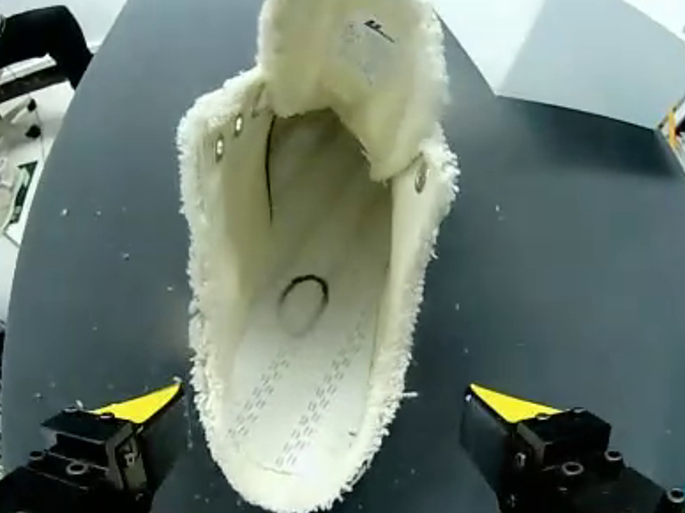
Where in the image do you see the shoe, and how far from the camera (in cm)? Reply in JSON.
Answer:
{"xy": [309, 286], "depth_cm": 18.2}

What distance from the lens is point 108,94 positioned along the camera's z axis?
241mm

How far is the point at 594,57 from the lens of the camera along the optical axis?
0.243 metres

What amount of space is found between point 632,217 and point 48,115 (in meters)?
1.846

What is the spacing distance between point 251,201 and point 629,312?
26.7 cm

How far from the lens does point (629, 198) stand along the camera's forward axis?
0.874 feet

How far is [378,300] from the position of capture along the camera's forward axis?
0.184 m

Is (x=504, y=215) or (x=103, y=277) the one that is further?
(x=504, y=215)

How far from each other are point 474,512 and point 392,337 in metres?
0.120

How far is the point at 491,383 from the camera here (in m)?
0.181

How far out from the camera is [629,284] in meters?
0.224

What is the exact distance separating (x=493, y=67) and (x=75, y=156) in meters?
0.350

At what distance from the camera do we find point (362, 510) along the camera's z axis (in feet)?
0.479

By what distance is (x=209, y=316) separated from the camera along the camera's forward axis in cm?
11.8

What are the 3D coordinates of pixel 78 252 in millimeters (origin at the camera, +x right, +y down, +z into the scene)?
(-156, -3, 181)

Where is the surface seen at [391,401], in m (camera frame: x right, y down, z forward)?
(0.017, 0.050, 0.121)

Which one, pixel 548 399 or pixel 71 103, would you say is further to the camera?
pixel 71 103

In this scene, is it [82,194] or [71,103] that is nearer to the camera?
[82,194]
